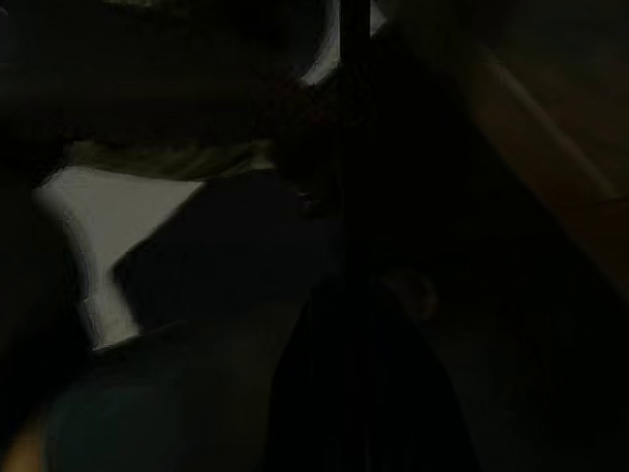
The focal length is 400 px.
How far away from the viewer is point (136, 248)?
79.6cm

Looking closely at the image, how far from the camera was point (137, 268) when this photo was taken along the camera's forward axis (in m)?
0.808
